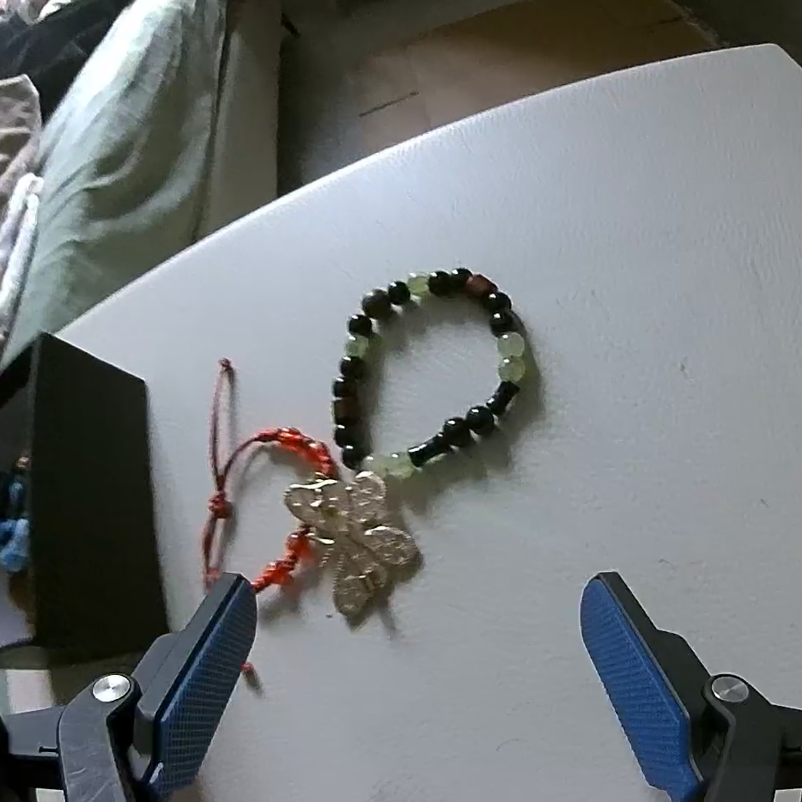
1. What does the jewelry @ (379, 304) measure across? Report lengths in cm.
5.9 centimetres
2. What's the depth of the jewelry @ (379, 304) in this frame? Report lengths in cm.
16.5 centimetres
